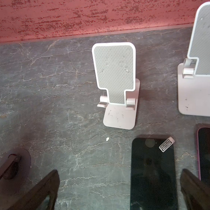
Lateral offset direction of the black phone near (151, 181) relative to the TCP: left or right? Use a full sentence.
The black phone near (151, 181) is positioned to the gripper's right.
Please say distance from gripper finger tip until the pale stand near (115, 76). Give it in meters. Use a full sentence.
The distance separating the pale stand near (115, 76) from the fingertips is 0.141 m.
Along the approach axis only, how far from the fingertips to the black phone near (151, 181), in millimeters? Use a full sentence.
The along-axis distance from the fingertips to the black phone near (151, 181) works out to 67 mm.
